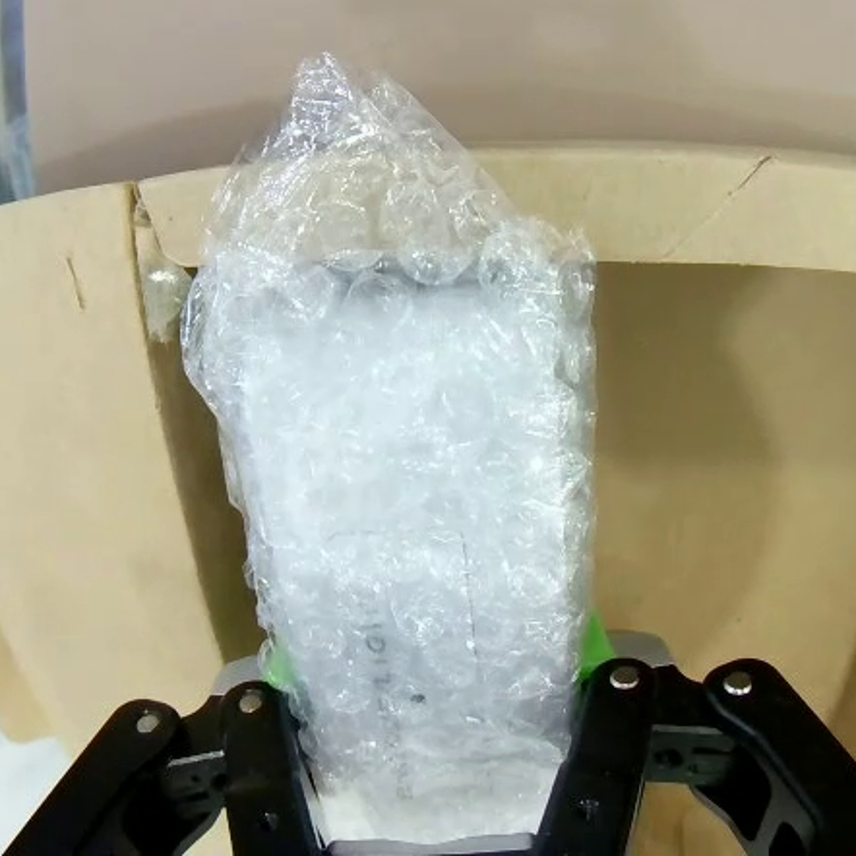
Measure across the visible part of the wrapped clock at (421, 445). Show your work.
Physical span ~ 5.1 cm
Edges: (222, 453), (591, 439)
Apparent span = sqrt((591 - 222)**2 + (453 - 439)**2) = 369 px
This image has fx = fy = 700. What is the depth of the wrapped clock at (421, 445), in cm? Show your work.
Distance = focal length * physical span / apparent span = 700 * 5.1 / 369 = 9.7 cm
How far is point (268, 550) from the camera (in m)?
0.097
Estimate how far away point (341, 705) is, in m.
0.101
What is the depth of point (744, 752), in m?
0.087
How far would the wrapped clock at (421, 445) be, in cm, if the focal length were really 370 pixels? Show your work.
Distance = focal length * physical span / apparent span = 370 * 5.1 / 369 = 5.1 cm
